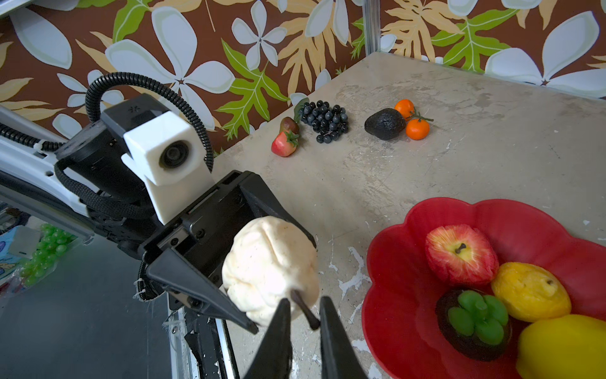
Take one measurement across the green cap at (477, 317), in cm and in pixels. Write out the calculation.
Actual size ≈ 3.9 cm
Edge pixels: (471, 335), (486, 295)
Size in the image = √((486 − 471)² + (335 − 295)²) = 43 px
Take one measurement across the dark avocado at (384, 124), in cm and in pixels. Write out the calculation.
Actual size ≈ 5.8 cm
Edge pixels: (378, 111), (391, 138)
Size in the image = √((391 − 378)² + (138 − 111)²) = 30 px
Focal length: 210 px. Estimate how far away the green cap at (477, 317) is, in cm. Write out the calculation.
Depth = focal length × actual size / size in the image = 210 × 3.9 / 43 = 19.0 cm
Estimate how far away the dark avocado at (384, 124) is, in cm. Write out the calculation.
Depth = focal length × actual size / size in the image = 210 × 5.8 / 30 = 40.6 cm
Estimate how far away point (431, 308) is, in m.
0.264
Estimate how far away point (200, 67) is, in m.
0.536
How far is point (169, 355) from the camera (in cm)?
32.7
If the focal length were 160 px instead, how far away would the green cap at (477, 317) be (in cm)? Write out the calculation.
Depth = focal length × actual size / size in the image = 160 × 3.9 / 43 = 14.5 cm
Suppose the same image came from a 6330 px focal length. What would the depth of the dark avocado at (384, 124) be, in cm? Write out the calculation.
Depth = focal length × actual size / size in the image = 6330 × 5.8 / 30 = 1223.8 cm
